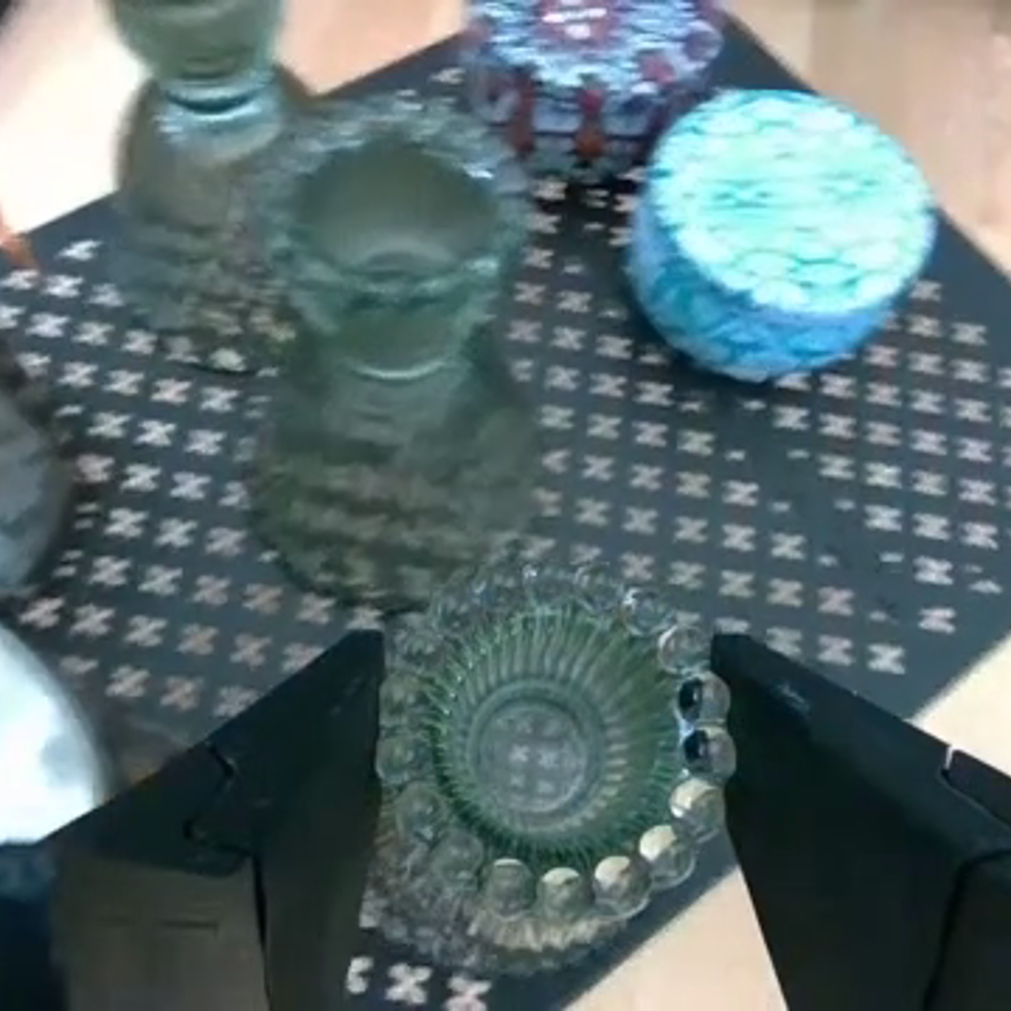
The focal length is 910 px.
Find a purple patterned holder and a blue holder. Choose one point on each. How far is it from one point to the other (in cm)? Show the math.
Purple patterned holder: pixel (585, 68), depth: about 20.6 cm
Blue holder: pixel (784, 223), depth: about 19.4 cm
Offset in the image plane: about 5.7 cm
Depth offset = 20.6 - 19.4 = 1.2 cm
Straight-line distance = sqrt(offset in the image plane^2 + depth offset^2) = sqrt(5.7^2 + 1.2^2) = 5.8 cm
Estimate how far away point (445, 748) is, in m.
0.10
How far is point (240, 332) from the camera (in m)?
0.21
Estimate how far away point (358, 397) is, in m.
0.16
